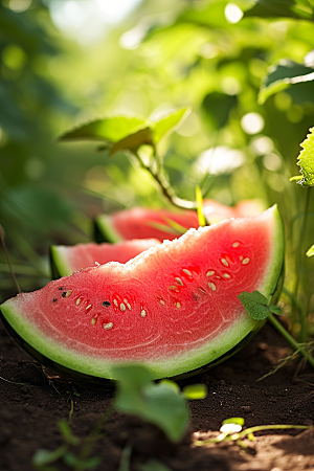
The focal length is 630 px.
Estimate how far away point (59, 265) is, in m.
0.629
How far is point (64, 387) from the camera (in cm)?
52.2
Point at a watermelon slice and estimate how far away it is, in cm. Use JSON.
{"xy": [165, 221], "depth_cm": 74.7}
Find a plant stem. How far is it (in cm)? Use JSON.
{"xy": [249, 432], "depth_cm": 45.8}
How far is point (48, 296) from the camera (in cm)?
53.0
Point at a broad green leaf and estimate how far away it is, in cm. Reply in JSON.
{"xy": [106, 129], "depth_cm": 62.4}
